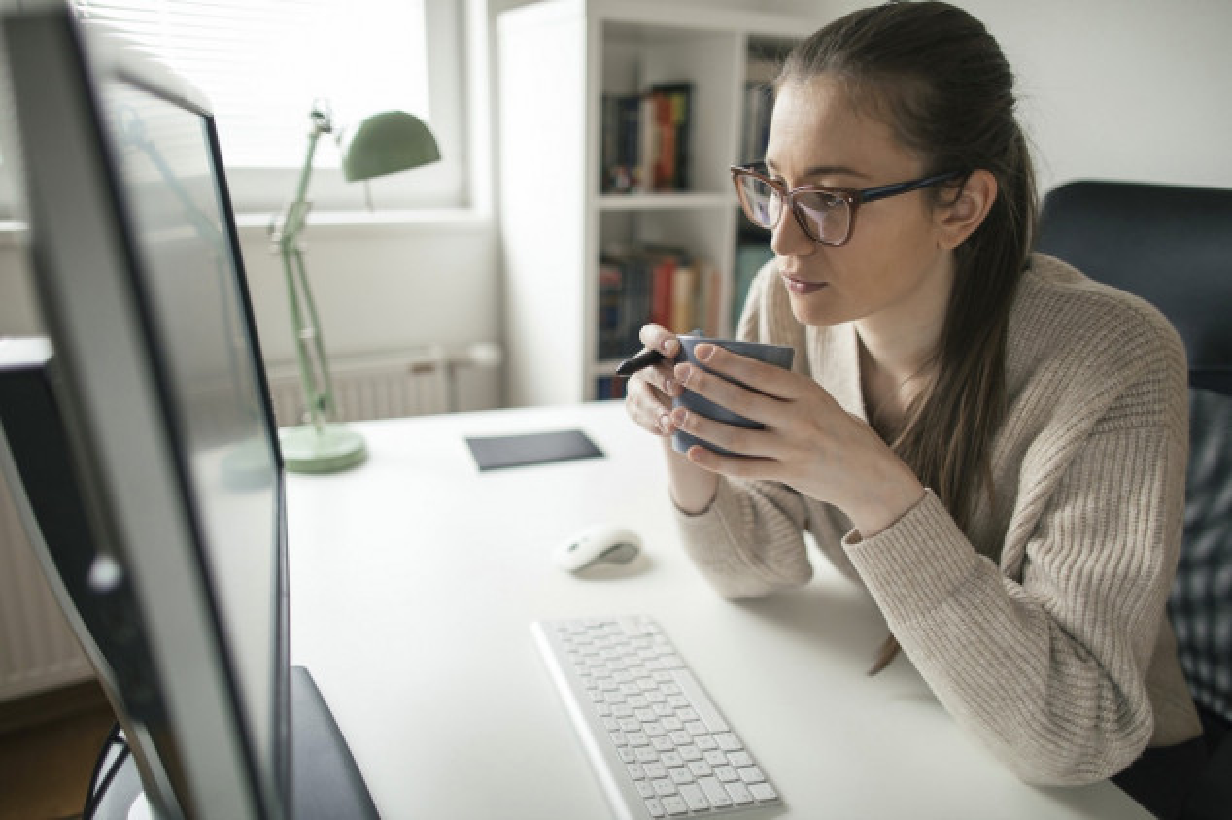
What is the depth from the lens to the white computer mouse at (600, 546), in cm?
99.4
